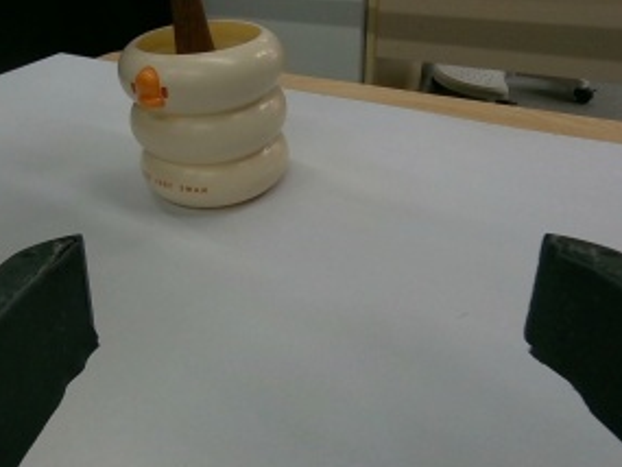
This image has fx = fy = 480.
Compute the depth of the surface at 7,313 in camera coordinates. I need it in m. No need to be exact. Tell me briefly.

0.06 m, roughly.

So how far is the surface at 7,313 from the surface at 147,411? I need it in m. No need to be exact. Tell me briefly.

0.15 m or so.

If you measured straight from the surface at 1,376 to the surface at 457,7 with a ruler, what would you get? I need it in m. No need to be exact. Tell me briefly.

Somewhere around 1.50 m.

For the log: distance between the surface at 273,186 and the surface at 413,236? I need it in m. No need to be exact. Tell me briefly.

0.10 m

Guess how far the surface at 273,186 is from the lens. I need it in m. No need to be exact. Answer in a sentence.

I'd estimate 0.33 m.

